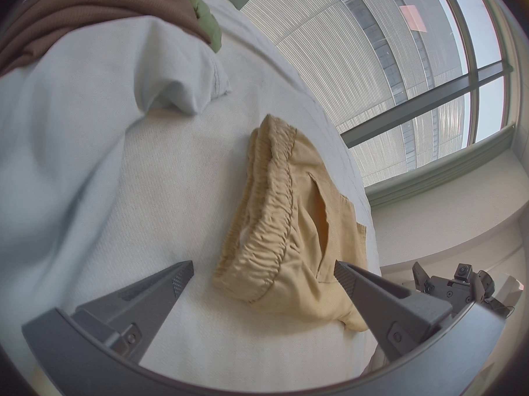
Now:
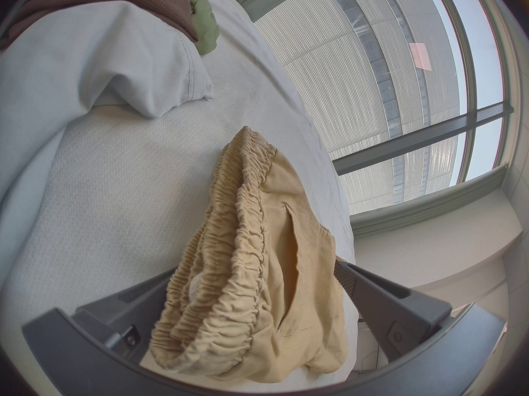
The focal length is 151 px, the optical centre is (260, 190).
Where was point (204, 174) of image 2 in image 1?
[241, 156]
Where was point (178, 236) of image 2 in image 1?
[233, 206]
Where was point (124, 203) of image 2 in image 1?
[189, 184]
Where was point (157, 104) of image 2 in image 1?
[198, 103]
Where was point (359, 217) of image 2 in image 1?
[374, 188]
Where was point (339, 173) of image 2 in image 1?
[348, 146]
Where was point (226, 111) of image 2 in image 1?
[243, 101]
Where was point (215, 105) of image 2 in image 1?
[234, 97]
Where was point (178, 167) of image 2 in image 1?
[222, 152]
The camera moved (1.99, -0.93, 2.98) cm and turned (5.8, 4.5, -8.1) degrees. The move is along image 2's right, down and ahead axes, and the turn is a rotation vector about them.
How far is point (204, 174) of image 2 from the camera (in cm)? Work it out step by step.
Match in image 1: (241, 156)
Lens distortion: small
Corrected for the turn = (241, 156) rotated by (-5.8, -4.5, 8.1) degrees = (233, 168)
Parallax in x = 233 - 204 = 29 px
Pixels from centre = 233 - 260 = -27 px
Depth = (focal length * move right - pixels from centre * move ahead) / parallax = (151 * 1.99 - (-27) * 2.98) / 29 = (300.49 - (-80.46)) / 29 = 380.95 / 29 = 13.1 cm
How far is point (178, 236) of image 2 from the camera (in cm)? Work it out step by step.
Match in image 1: (233, 206)
Lens distortion: too large to triangulate
Depth ~ 9.1 cm
